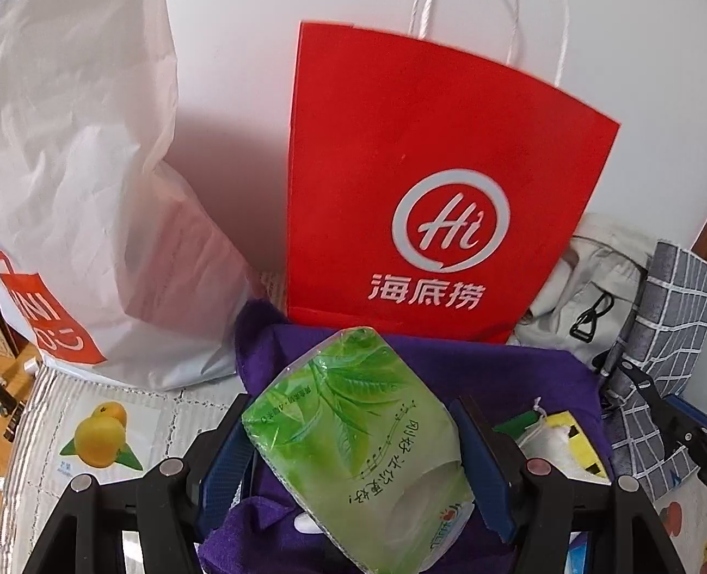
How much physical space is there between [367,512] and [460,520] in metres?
0.04

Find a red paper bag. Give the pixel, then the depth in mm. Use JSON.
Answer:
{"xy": [442, 180], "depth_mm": 201}

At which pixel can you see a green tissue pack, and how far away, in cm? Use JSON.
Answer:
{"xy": [360, 452], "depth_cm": 8.4}

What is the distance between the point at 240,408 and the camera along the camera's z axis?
9.7cm

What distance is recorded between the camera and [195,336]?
0.22 meters

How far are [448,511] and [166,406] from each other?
0.823ft

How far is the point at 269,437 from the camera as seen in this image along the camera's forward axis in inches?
3.39

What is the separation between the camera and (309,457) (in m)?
0.08

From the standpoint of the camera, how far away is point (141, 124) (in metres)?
0.12

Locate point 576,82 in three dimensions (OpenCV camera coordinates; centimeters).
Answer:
(23.0, -22.1, 24.2)

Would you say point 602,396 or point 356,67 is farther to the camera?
point 602,396

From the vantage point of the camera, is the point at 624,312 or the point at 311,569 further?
the point at 624,312

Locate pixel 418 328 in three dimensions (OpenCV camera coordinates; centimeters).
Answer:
(5.8, 3.7, 29.5)

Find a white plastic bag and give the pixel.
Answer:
(71, 165)

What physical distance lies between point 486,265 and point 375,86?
0.517ft

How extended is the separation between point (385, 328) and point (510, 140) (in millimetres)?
188

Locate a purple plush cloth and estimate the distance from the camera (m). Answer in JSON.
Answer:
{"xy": [468, 365], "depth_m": 0.305}

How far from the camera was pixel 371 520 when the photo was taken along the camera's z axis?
74 mm

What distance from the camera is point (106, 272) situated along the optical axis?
13.3cm

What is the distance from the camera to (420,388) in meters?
0.10

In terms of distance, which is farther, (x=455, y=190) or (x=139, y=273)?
(x=455, y=190)
